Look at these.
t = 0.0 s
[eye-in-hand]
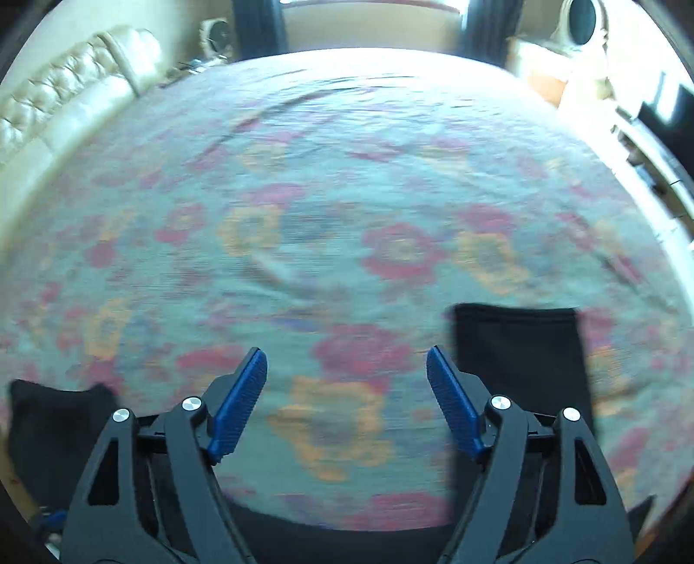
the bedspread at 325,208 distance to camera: 9.2 inches
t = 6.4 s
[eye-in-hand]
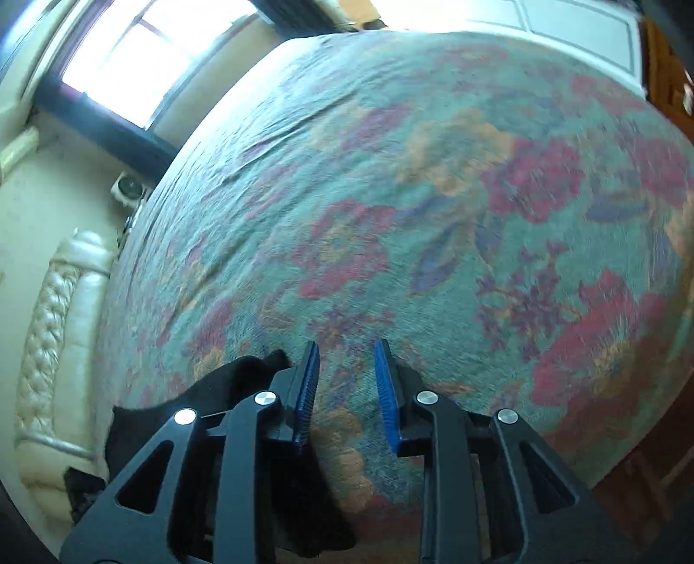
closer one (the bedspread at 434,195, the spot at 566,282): The spot at 566,282
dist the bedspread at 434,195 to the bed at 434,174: 0.8 inches
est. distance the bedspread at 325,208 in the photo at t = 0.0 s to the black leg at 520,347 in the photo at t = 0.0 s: 7.8 inches
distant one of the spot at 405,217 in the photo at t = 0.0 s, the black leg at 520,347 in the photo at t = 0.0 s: The spot at 405,217 in the photo at t = 0.0 s
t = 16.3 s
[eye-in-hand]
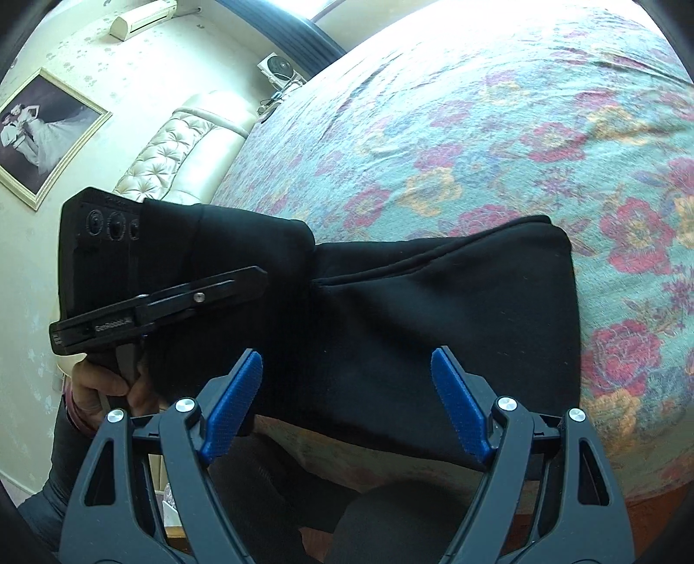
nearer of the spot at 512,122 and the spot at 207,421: The spot at 207,421
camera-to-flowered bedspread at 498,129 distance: 9.6 inches
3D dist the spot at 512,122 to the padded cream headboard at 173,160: 64.4 inches
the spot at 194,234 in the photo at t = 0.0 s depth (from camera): 9.0 inches
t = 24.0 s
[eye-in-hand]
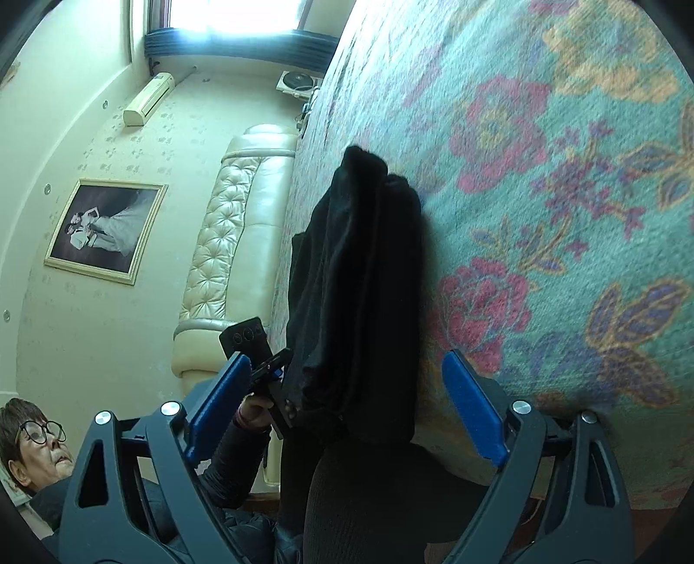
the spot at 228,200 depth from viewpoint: 64.7 inches
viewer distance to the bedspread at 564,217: 2.8 inches
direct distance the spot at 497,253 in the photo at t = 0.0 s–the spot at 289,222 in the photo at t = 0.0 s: 7.1 inches
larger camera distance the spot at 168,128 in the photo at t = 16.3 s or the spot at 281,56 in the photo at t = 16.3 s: The spot at 281,56 in the photo at t = 16.3 s
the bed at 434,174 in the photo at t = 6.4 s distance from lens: 6.4 inches
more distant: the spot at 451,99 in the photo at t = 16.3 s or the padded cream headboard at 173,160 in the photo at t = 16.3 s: The padded cream headboard at 173,160 in the photo at t = 16.3 s
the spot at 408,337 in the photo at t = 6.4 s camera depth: 5.3 inches
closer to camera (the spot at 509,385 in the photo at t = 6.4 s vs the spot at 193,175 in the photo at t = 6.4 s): The spot at 509,385 in the photo at t = 6.4 s
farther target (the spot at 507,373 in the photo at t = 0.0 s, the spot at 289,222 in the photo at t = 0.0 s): The spot at 289,222 in the photo at t = 0.0 s
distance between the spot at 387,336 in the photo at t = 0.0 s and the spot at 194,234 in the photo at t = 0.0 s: 8.0 inches
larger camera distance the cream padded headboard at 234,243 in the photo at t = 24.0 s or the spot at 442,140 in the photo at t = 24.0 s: The cream padded headboard at 234,243 in the photo at t = 24.0 s
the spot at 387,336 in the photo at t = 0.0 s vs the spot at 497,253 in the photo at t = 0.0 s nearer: The spot at 387,336 in the photo at t = 0.0 s
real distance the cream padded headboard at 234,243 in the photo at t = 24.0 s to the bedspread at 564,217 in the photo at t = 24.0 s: 66.0 inches
